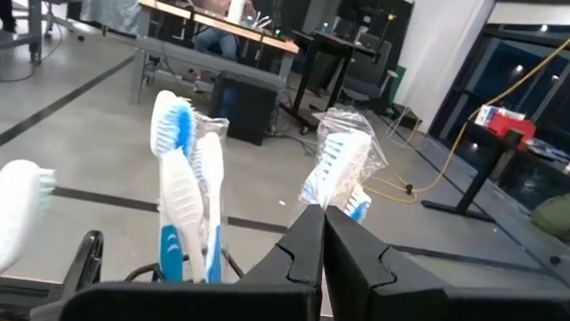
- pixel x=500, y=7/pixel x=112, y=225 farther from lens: pixel x=500, y=7
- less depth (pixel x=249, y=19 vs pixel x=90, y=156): pixel x=90, y=156
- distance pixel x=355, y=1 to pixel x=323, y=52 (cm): 55
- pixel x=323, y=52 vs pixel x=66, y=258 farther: pixel x=323, y=52
